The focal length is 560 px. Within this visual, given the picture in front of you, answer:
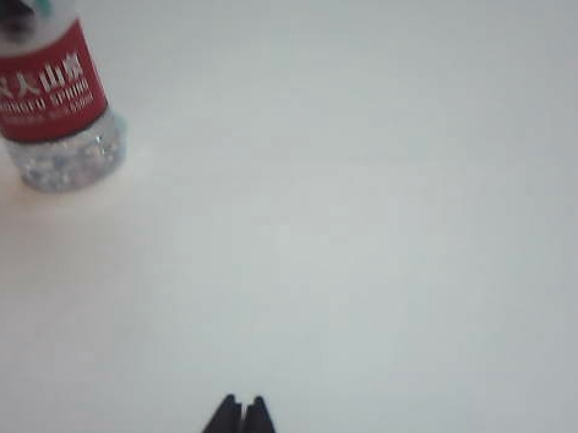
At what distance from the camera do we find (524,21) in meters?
0.45

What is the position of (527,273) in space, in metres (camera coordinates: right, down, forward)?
(0.109, 0.026, 0.255)

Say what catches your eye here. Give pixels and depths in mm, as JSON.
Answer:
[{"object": "bottle", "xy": [34, 64], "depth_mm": 280}]

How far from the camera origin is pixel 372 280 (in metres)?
0.26

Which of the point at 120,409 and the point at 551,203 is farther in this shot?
the point at 551,203

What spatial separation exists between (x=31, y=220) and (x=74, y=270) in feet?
0.18

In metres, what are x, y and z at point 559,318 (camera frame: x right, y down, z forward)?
(0.114, 0.043, 0.235)

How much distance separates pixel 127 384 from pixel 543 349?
169 millimetres

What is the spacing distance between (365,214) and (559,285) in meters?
0.10

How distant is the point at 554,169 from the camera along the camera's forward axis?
307mm

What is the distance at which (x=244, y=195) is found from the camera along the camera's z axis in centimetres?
31.6

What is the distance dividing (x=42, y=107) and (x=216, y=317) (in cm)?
14.7

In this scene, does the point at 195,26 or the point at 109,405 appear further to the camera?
the point at 195,26

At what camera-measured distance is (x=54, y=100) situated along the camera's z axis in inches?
11.60

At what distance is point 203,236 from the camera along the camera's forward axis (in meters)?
0.29

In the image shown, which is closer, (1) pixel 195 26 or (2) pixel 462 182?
(2) pixel 462 182

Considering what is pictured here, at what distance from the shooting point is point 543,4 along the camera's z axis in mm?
466

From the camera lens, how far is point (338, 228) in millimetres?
288
